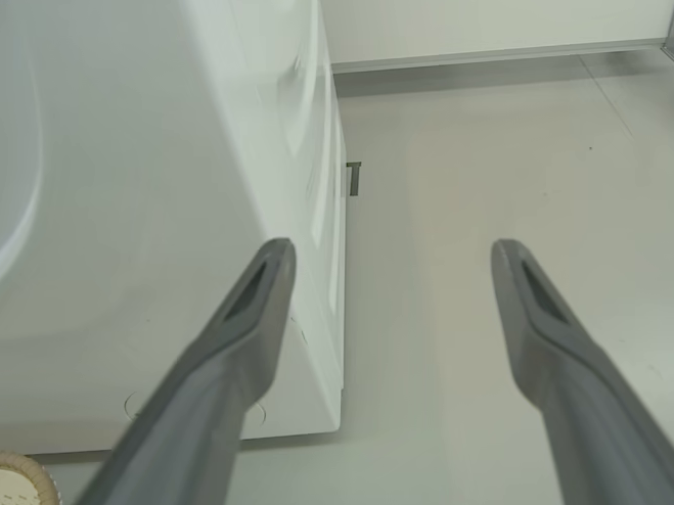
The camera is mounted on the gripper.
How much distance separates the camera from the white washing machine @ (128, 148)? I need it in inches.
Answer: I'd say 8.6in.
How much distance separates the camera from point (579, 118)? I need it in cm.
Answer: About 73.0cm from the camera.
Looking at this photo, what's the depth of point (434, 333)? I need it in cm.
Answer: Looks like 50.7cm.
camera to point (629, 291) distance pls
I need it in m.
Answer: About 0.509m from the camera.
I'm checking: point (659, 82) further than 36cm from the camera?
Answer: Yes.
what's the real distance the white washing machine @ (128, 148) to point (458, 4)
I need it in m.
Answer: They're about 0.656m apart.
